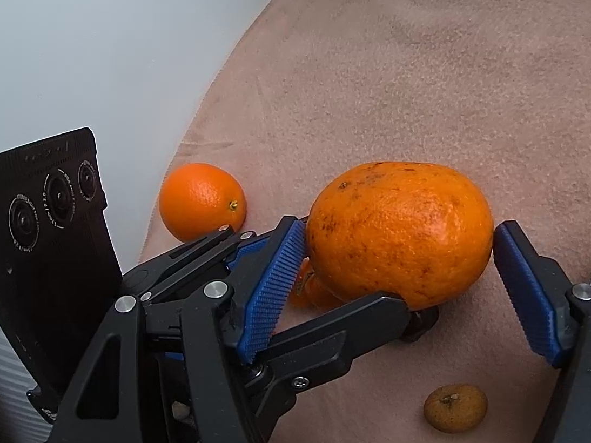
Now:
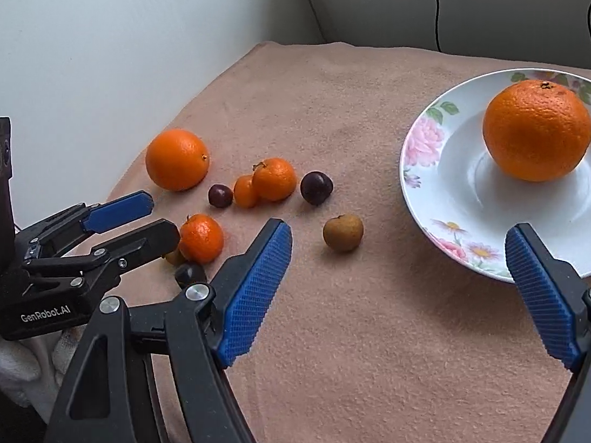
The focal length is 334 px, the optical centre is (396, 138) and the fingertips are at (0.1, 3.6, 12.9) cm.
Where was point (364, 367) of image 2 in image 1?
out of view
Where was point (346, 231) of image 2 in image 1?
[462, 419]
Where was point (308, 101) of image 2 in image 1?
[380, 90]
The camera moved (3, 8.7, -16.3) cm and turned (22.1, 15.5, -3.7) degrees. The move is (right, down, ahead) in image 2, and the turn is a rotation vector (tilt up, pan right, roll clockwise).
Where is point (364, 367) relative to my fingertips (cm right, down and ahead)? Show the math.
In image 1: out of view, so can't triangulate
Depth by eye ≈ 15.5 cm
Right of the camera ≈ -1.8 cm
Down from the camera ≈ 12.9 cm
Offset = (right, down, depth) - fingertips = (-1.8, 12.9, 15.5) - (0.1, 3.6, 12.9) = (-1.9, 9.3, 2.6) cm
Would closing now pinch that exact spot? no
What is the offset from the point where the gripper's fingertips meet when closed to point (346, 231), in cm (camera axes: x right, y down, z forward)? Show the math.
In image 1: (462, 419)
Lens distortion: too large to triangulate
Depth by eye ≈ 20.9 cm
Right of the camera ≈ -3.2 cm
Down from the camera ≈ 6.1 cm
Offset = (right, down, depth) - fingertips = (-3.2, 6.1, 20.9) - (0.1, 3.6, 12.9) = (-3.3, 2.5, 8.0) cm
Would closing now pinch that exact spot? no
